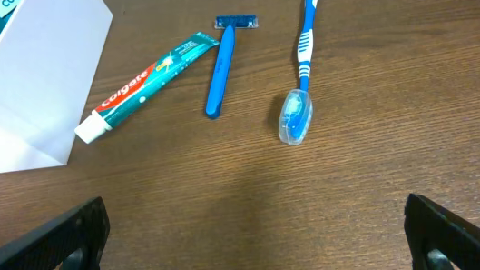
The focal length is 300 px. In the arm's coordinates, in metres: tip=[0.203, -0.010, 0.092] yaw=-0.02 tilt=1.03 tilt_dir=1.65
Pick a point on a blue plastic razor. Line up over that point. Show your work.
Blue plastic razor: at (228, 23)
Going straight down, the gripper lands at: (277, 256)
Error right in the picture ≈ -0.038 m
Error up in the picture ≈ 0.209 m
Picture right, in the arm's axes = (cos(yaw), sin(yaw)) = (cos(-0.02), sin(-0.02)) = (1.000, -0.020)
Picture up, in the arm's axes = (-sin(yaw), cos(yaw)) = (0.020, 1.000)
Move = error right * picture right + error up * picture up = -0.038 * (1.000, -0.020) + 0.209 * (0.020, 1.000) = (-0.034, 0.210) m
New position = tip + move = (0.203, -0.010) + (-0.034, 0.210) = (0.169, 0.200) m
Length of the move = sqrt((-0.034)^2 + 0.210^2) = 0.213 m
Lined up before the move (within 0.02 m)? 0.213 >= 0.02, so no
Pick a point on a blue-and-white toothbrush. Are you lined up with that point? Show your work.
Blue-and-white toothbrush: at (294, 116)
Going straight down, the gripper lands at: (277, 256)
Error right in the picture ≈ 0.018 m
Error up in the picture ≈ 0.084 m
Picture right, in the arm's axes = (cos(yaw), sin(yaw)) = (cos(-0.02), sin(-0.02)) = (1.000, -0.020)
Picture up, in the arm's axes = (-sin(yaw), cos(yaw)) = (0.020, 1.000)
Move = error right * picture right + error up * picture up = 0.018 * (1.000, -0.020) + 0.084 * (0.020, 1.000) = (0.020, 0.084) m
New position = tip + move = (0.203, -0.010) + (0.020, 0.084) = (0.223, 0.074) m
Length of the move = sqrt(0.020^2 + 0.084^2) = 0.086 m
Lined up (within 0.02 m)? 0.086 >= 0.02, so no
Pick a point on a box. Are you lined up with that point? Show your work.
Box: at (26, 84)
Going straight down, the gripper lands at: (277, 256)
Error right in the picture ≈ -0.173 m
Error up in the picture ≈ 0.108 m
Picture right, in the arm's axes = (cos(yaw), sin(yaw)) = (cos(-0.02), sin(-0.02)) = (1.000, -0.020)
Picture up, in the arm's axes = (-sin(yaw), cos(yaw)) = (0.020, 1.000)
Move = error right * picture right + error up * picture up = -0.173 * (1.000, -0.020) + 0.108 * (0.020, 1.000) = (-0.171, 0.111) m
New position = tip + move = (0.203, -0.010) + (-0.171, 0.111) = (0.032, 0.101) m
Length of the move = sqrt((-0.171)^2 + 0.111^2) = 0.204 m
Lined up (within 0.02 m)? 0.204 >= 0.02, so no
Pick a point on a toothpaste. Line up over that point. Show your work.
Toothpaste: at (121, 105)
Going straight down, the gripper lands at: (277, 256)
Error right in the picture ≈ -0.122 m
Error up in the picture ≈ 0.113 m
Picture right, in the arm's axes = (cos(yaw), sin(yaw)) = (cos(-0.02), sin(-0.02)) = (1.000, -0.020)
Picture up, in the arm's axes = (-sin(yaw), cos(yaw)) = (0.020, 1.000)
Move = error right * picture right + error up * picture up = -0.122 * (1.000, -0.020) + 0.113 * (0.020, 1.000) = (-0.120, 0.115) m
New position = tip + move = (0.203, -0.010) + (-0.120, 0.115) = (0.083, 0.105) m
Length of the move = sqrt((-0.120)^2 + 0.115^2) = 0.166 m
Lined up before the move (within 0.02 m)? 0.166 >= 0.02, so no
